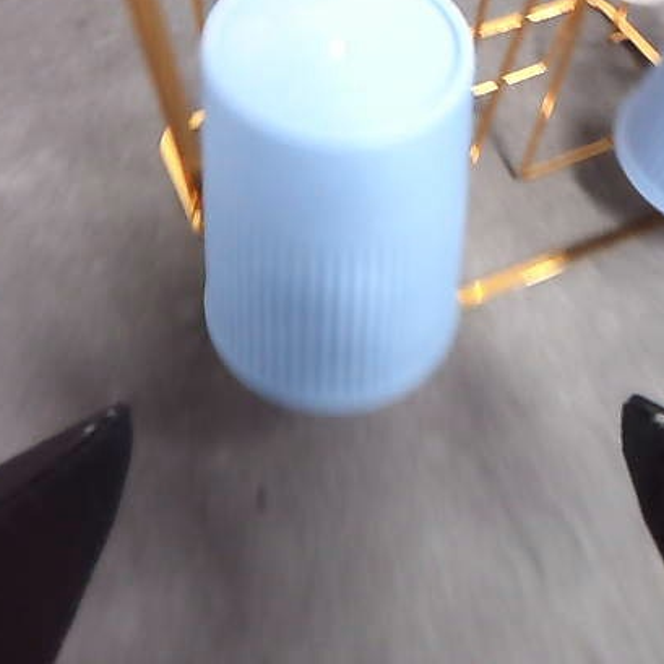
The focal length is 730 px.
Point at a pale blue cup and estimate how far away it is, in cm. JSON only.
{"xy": [340, 59], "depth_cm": 15.2}
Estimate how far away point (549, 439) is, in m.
0.271
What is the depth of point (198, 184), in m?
0.269
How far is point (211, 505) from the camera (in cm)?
25.4
